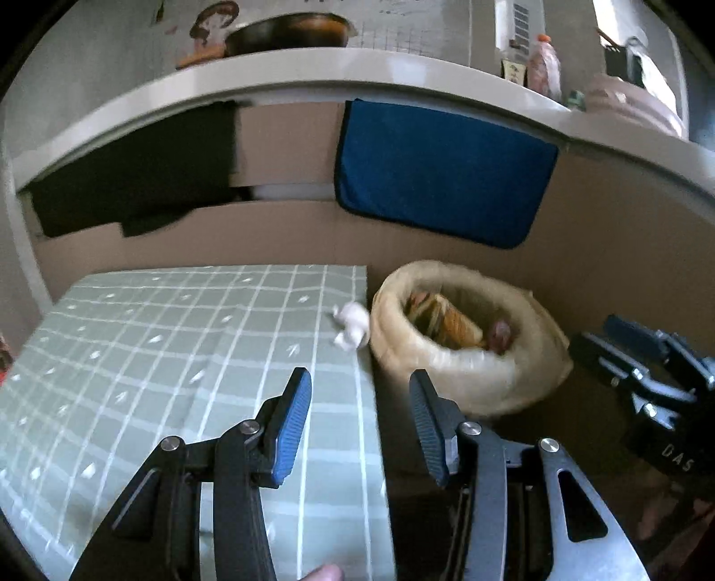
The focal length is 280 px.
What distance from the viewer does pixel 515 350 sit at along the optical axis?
0.899ft

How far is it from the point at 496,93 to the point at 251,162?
1.271 feet

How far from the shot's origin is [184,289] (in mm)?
380

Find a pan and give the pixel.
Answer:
(291,31)

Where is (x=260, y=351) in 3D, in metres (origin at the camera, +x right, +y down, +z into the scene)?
(-0.109, 0.056, 0.290)

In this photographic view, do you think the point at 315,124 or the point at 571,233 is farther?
the point at 571,233

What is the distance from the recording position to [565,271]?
40.7cm

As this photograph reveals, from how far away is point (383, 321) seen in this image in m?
0.315

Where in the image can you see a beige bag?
(447, 384)

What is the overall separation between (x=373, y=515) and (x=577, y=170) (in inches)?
22.65

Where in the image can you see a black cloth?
(133, 178)

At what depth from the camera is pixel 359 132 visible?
33.8cm

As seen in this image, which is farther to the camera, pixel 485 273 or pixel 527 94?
pixel 485 273

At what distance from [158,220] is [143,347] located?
246mm

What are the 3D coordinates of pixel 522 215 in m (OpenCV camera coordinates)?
(0.298, -0.157, 0.417)

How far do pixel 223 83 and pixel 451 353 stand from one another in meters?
0.456

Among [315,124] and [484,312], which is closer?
[315,124]

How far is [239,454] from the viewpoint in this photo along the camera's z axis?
6.2 centimetres

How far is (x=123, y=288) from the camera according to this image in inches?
14.52

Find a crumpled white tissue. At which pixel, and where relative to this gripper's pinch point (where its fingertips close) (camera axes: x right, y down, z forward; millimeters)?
(352, 323), offset (-6, -9, 192)

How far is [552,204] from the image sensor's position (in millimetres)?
398

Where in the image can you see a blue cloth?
[447,174]

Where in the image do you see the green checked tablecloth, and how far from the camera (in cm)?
(156, 357), 25.9 cm
